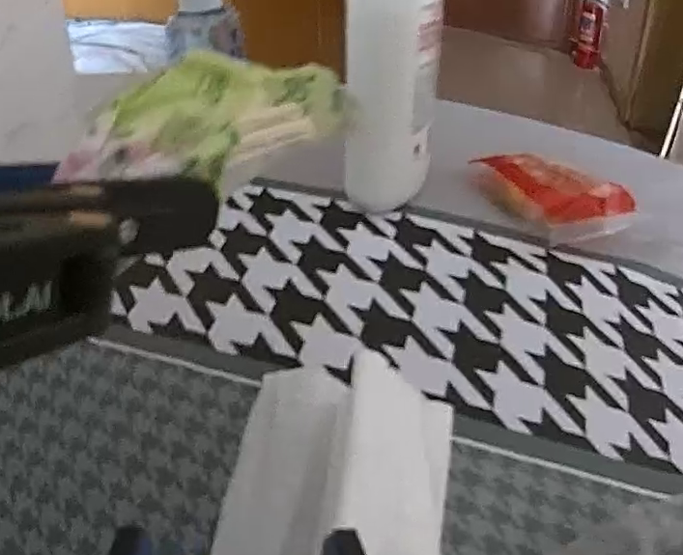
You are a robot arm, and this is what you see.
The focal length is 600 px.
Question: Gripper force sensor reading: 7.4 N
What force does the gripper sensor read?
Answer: The gripper force sensor reads 7.4 N.

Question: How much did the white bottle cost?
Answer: The photo can't show what the bottle cost.

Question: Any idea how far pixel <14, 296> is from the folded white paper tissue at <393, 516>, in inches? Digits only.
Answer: 4.1

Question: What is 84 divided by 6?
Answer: It's 14

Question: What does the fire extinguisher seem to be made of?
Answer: It seems to be made mostly of metal.

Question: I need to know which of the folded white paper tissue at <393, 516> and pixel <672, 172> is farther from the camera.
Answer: pixel <672, 172>

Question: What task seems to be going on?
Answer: Handling items on a table

